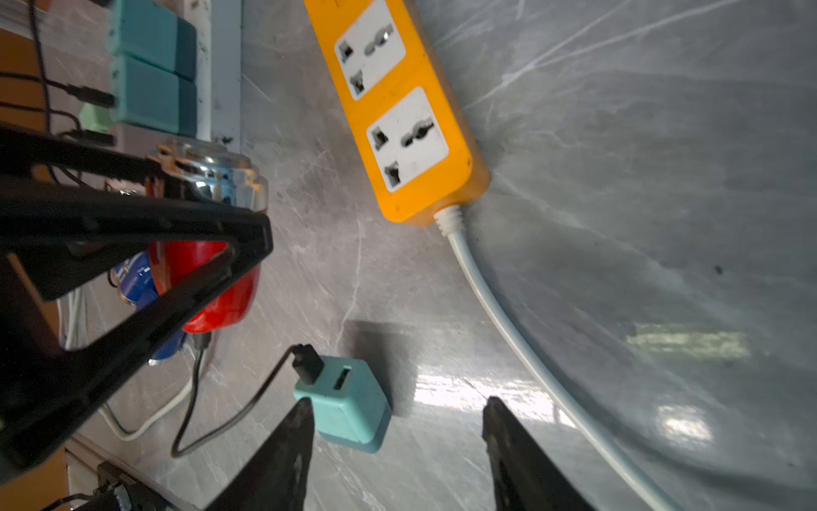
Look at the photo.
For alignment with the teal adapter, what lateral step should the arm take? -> 2.7 cm left.
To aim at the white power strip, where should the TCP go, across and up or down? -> 14.3 cm left; 10.8 cm up.
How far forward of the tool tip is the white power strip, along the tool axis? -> ~20.1 cm.
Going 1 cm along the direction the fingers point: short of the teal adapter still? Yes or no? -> Yes.
